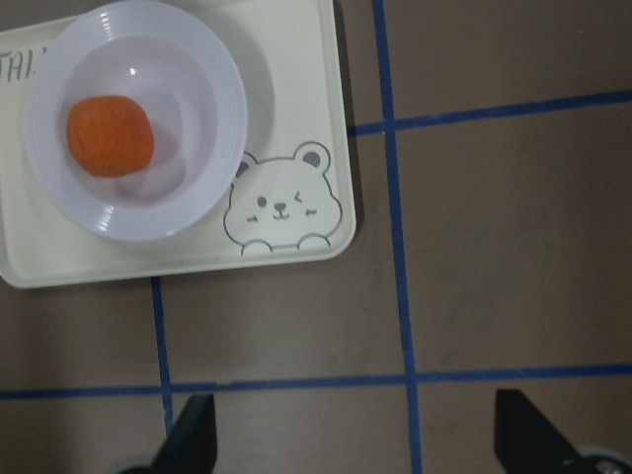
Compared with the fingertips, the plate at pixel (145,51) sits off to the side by 17.9 centimetres to the left.
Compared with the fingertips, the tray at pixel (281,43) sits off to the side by 4.7 centimetres to the left.
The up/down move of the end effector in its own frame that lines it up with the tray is 20.9 centimetres up.
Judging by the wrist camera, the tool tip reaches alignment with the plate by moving up.
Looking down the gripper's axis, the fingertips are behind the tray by 30.1 centimetres.
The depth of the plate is 44.1 centimetres.
